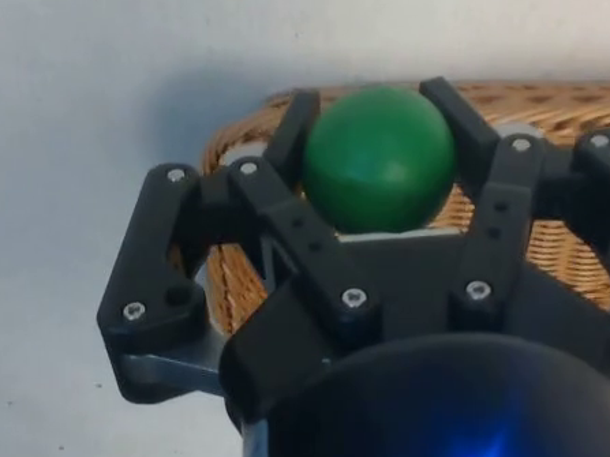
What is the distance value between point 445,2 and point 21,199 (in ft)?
0.85

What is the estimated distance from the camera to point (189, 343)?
0.504 ft

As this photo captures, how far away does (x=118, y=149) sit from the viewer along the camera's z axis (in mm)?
454

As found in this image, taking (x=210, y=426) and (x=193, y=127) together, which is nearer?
(x=193, y=127)

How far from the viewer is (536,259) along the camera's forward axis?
49.8 cm

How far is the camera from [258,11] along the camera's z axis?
0.40m

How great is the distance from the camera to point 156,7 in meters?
0.40

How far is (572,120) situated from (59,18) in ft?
0.80

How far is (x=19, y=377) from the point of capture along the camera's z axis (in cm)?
58.4

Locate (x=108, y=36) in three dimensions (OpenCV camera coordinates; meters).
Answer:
(-0.097, -0.095, 0.409)

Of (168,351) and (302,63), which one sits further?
(302,63)

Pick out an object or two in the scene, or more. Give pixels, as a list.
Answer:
- ball (380,157)

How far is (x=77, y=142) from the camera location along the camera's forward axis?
1.478ft

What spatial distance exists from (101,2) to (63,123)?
7.6 cm

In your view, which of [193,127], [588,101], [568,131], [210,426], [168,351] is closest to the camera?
[168,351]

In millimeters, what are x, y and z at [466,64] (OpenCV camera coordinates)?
(81, -82, 422)

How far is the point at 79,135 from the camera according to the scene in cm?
44.8

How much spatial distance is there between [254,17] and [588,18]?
0.525 feet
